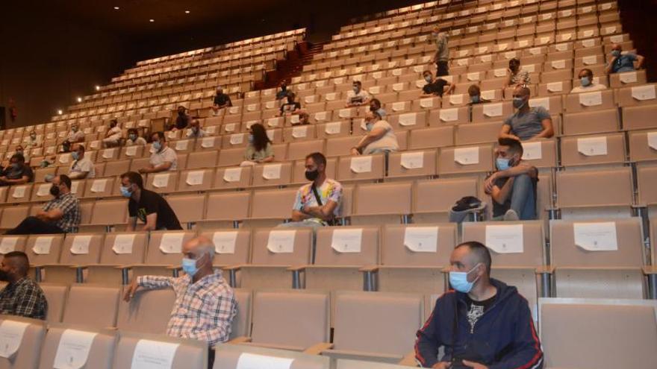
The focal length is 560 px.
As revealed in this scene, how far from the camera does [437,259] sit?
3.20m

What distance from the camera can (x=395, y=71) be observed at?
9102 mm

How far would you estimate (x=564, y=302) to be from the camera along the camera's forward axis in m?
2.15

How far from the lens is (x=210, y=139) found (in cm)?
726

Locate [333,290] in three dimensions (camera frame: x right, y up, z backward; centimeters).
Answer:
(3, -58, -310)

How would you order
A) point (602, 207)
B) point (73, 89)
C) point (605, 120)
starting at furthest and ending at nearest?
point (73, 89) → point (605, 120) → point (602, 207)

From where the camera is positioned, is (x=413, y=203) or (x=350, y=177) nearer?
(x=413, y=203)

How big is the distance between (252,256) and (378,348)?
1544 millimetres

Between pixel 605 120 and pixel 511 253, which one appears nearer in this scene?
pixel 511 253

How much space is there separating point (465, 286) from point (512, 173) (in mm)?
1609

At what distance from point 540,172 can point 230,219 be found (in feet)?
8.15

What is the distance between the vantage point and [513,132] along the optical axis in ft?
16.0

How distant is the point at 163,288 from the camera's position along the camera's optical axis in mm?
3020

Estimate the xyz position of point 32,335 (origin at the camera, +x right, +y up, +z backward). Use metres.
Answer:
(-1.18, -0.60, -2.24)

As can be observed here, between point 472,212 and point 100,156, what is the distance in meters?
6.20

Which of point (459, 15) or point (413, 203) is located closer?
point (413, 203)

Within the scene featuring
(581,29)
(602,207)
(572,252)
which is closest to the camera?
(572,252)

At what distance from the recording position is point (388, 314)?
95.3 inches

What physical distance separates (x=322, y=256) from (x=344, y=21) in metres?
12.7

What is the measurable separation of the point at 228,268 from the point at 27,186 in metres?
4.72

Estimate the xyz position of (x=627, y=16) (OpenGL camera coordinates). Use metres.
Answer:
(5.13, 2.88, -9.66)

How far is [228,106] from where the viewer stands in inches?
382

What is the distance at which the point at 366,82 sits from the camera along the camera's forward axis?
8930mm
